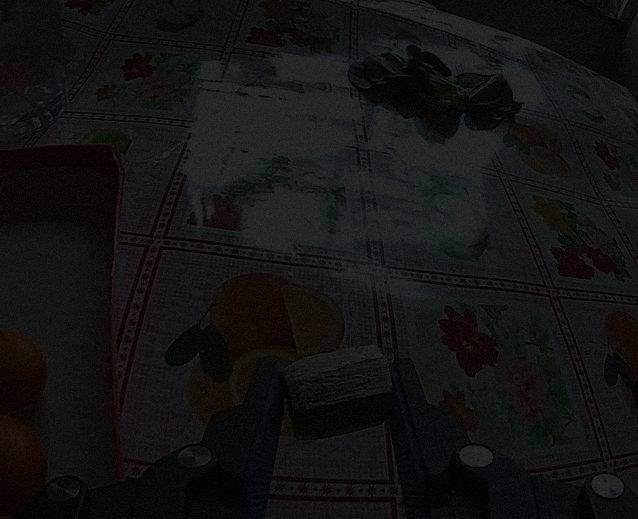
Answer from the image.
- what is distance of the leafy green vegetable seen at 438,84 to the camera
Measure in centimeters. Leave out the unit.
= 37.5
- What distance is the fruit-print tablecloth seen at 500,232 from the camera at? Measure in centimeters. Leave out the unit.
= 29.7
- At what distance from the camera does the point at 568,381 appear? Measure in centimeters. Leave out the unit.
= 21.9
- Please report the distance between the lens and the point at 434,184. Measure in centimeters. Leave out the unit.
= 31.8
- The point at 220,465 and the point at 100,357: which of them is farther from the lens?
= point at 100,357
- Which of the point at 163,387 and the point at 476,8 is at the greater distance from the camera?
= point at 476,8
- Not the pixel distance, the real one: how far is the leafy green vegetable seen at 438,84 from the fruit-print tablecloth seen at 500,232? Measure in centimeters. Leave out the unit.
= 16.2
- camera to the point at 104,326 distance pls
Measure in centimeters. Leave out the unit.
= 18.8
